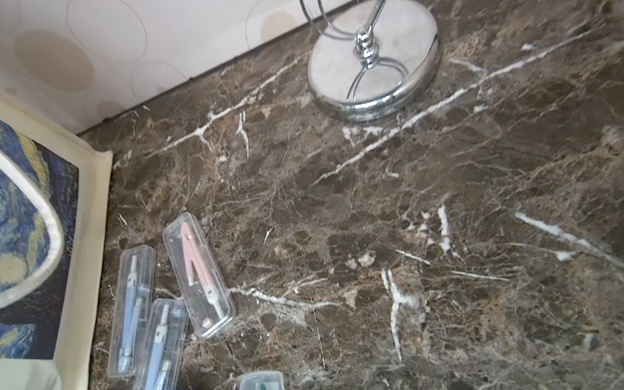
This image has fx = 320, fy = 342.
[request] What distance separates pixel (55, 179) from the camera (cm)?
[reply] 36.0
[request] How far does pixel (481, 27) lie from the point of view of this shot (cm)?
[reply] 36.0
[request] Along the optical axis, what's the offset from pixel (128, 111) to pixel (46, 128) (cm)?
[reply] -15.9
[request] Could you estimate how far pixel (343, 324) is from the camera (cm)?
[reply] 28.5
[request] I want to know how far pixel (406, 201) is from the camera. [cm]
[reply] 31.1
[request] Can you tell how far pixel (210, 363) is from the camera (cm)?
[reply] 31.1
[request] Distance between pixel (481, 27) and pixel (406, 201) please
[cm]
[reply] 19.1
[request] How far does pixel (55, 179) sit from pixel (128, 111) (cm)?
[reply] 21.5
